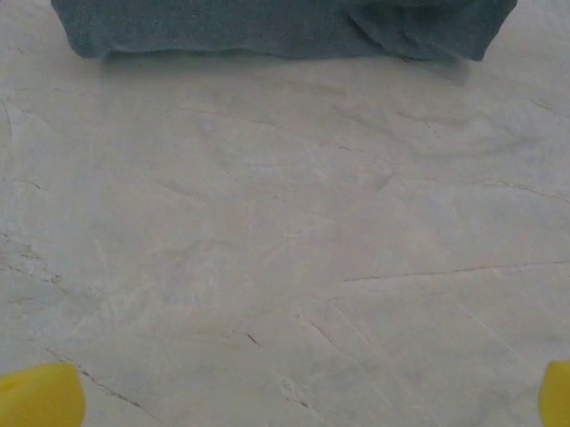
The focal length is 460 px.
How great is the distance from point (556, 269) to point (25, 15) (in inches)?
12.63

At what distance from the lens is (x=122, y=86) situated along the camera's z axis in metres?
0.241

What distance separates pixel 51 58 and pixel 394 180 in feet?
0.654

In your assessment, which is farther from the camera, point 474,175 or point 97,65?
point 97,65

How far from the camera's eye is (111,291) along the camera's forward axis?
0.168m

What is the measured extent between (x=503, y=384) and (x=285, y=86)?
171mm

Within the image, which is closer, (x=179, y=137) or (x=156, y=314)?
(x=156, y=314)

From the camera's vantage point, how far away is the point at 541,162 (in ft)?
0.674

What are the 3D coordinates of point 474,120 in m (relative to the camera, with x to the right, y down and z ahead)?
(0.094, -0.046, 0.223)

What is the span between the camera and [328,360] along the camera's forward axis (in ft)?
0.494

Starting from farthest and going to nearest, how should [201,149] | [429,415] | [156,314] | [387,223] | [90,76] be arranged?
[90,76]
[201,149]
[387,223]
[156,314]
[429,415]

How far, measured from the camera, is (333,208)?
0.190m

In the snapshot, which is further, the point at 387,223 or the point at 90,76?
the point at 90,76

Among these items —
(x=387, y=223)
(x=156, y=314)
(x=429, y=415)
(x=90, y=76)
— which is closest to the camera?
(x=429, y=415)

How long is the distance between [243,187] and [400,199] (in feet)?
0.220

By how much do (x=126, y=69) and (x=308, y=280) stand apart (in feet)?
0.530

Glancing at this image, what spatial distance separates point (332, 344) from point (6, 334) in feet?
0.364

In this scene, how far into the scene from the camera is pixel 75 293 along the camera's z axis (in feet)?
0.549

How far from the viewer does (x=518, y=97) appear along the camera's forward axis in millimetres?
235

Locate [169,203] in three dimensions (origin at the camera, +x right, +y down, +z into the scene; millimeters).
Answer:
(-48, -4, 193)

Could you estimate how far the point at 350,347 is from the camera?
15.3 cm

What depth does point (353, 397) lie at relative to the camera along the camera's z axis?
0.143m

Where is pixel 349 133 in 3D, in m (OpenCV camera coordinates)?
(0.031, -0.038, 0.218)
